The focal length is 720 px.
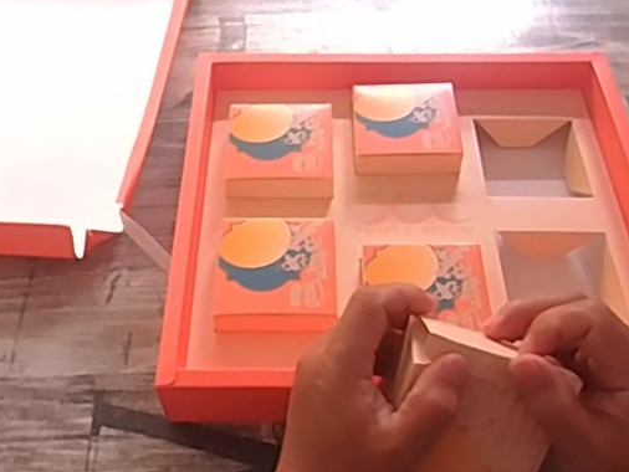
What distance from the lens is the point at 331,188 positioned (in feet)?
1.908

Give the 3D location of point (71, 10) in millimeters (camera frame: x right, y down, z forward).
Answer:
(-263, -244, 775)

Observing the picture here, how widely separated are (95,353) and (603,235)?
400mm

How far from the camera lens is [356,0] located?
0.785m

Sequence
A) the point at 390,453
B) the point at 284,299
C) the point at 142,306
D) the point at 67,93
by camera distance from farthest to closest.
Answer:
1. the point at 67,93
2. the point at 142,306
3. the point at 284,299
4. the point at 390,453

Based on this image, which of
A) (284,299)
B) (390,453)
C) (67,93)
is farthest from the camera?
(67,93)

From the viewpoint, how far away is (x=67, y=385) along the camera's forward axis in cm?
51.5

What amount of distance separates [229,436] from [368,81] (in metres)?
0.334

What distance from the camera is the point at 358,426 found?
0.363 meters

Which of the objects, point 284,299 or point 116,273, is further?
point 116,273

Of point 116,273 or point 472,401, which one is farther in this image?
point 116,273

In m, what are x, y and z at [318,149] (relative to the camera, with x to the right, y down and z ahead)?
(0.003, -0.070, 0.582)

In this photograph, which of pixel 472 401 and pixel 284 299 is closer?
pixel 472 401

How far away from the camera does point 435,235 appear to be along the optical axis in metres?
0.555

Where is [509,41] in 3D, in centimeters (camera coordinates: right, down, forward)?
(20.1, -20.1, 74.8)

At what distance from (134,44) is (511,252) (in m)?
0.444

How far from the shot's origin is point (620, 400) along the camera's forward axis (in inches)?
14.34

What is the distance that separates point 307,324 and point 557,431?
186 millimetres

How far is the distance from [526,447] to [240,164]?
1.004 ft

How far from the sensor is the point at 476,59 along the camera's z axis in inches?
25.93

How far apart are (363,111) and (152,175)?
0.637 feet

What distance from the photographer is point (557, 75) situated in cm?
64.6

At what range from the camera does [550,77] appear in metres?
0.649
